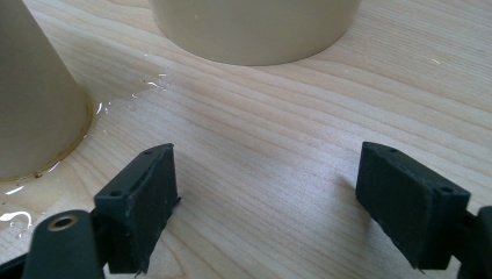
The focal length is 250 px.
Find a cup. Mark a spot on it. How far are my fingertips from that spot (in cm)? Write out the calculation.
Where the fingertips would meet: at (265, 154), depth ≈ 11.2 cm
Cup: at (241, 31), depth ≈ 12.1 cm
Forward = object depth - fingertip depth = 12.1 - 11.2 = 0.9 cm
Right of the fingertips ≈ -1.1 cm
Down from the fingertips ≈ -5.8 cm
Distance = √(forward² + right² + down²) = √(0.9² + (-1.1)² + (-5.8)²) = 6.0 cm
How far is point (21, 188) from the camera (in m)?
0.10
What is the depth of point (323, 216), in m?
0.10
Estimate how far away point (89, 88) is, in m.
0.13
